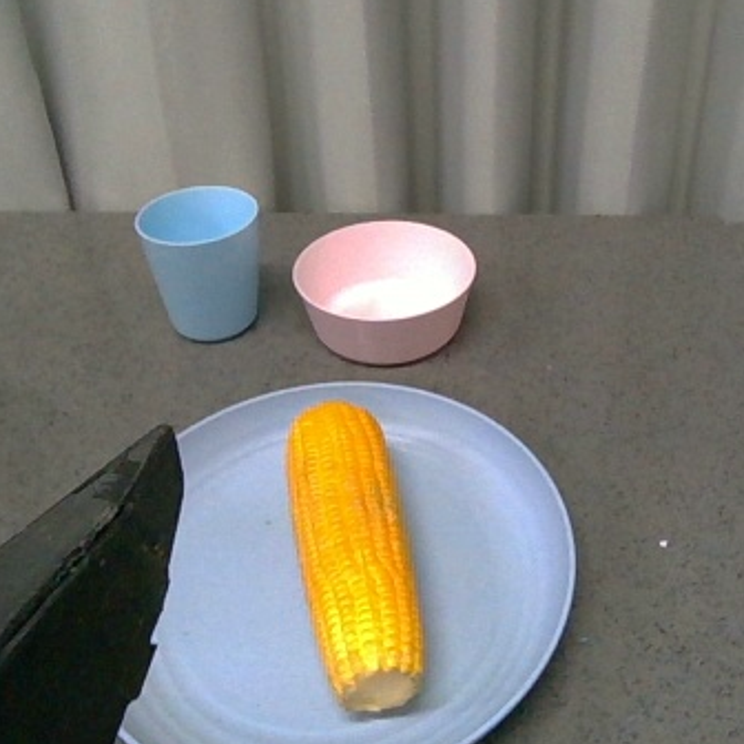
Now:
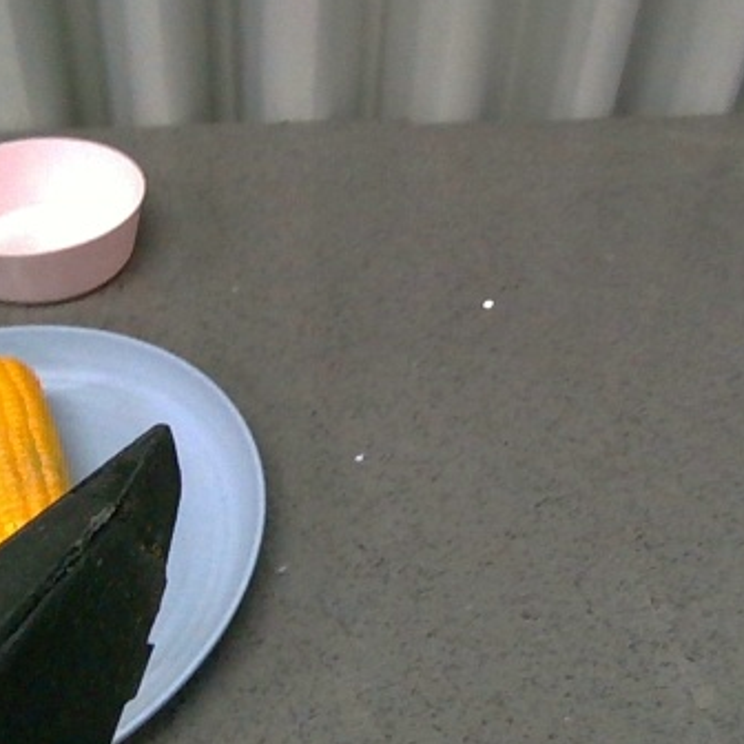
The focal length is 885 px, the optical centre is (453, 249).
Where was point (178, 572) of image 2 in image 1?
[491, 623]
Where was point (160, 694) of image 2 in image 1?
[469, 734]
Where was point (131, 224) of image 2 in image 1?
[461, 301]
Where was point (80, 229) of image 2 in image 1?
[419, 301]
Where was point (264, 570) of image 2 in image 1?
[569, 636]
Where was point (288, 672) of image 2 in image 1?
[589, 738]
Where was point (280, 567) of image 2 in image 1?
[582, 637]
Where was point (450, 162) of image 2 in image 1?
out of view
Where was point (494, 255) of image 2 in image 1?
out of view
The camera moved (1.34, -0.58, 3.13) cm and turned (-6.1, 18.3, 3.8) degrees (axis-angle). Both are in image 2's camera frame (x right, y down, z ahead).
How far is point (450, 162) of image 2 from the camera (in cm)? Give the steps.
Match in image 1: out of view, so can't triangulate
Estimated depth ≈ 67.6 cm
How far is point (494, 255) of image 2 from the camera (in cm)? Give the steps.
Match in image 1: out of view, so can't triangulate
Estimated depth ≈ 57.6 cm
